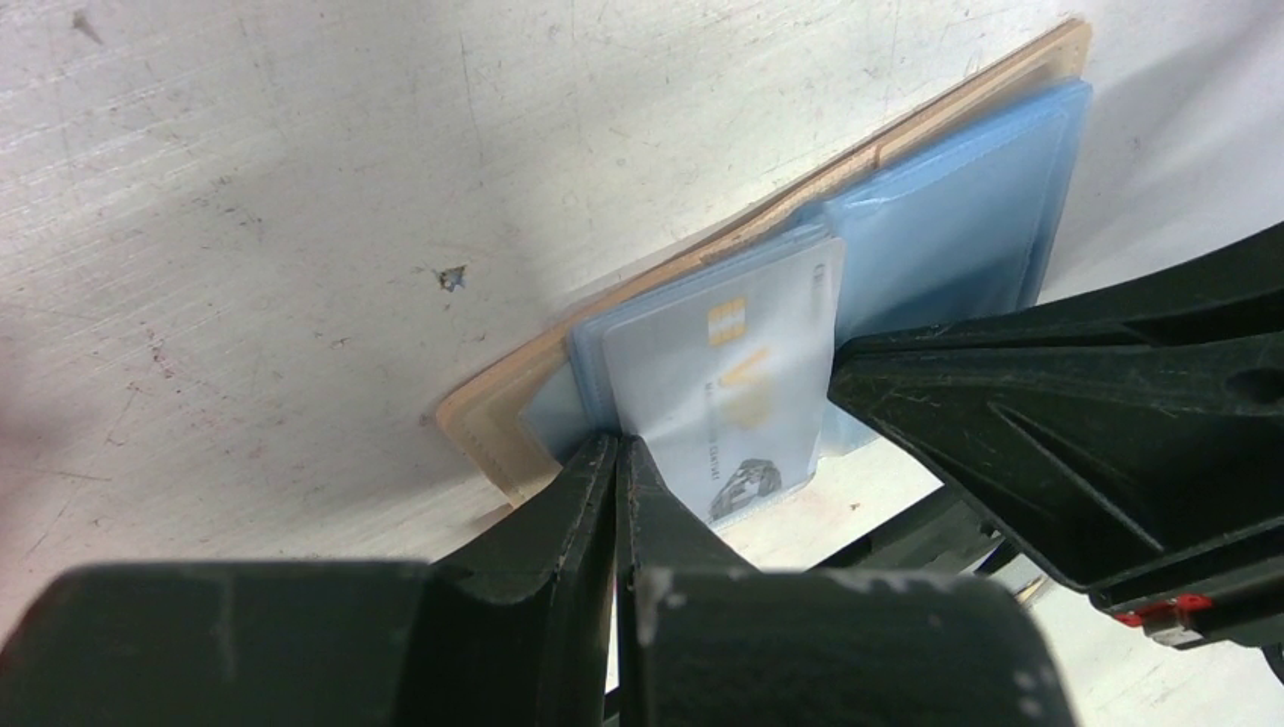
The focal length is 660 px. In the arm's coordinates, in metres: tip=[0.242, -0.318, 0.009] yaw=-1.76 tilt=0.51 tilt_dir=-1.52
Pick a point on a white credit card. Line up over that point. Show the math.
White credit card: pixel (719, 359)
Spot straight below the gripper: (606, 431)
Gap right in the image ≈ 0.025 m
Gap up in the image ≈ 0.016 m
Image right, in the arm's axes = (cos(yaw), sin(yaw)) = (cos(-1.76), sin(-1.76)) = (-0.188, -0.982)
Image up, in the arm's axes = (-sin(yaw), cos(yaw)) = (0.982, -0.188)
Move = gap right × image right + gap up × image up = 0.025 × (-0.188, -0.982) + 0.016 × (0.982, -0.188) = (0.011, -0.028) m
Goal = tip + move = (0.242, -0.318) + (0.011, -0.028) = (0.253, -0.346) m
Length of the move = √(0.011² + (-0.028)²) = 0.030 m
Lined up before moving (within 0.02 m)? 0.030 ≥ 0.02, so no
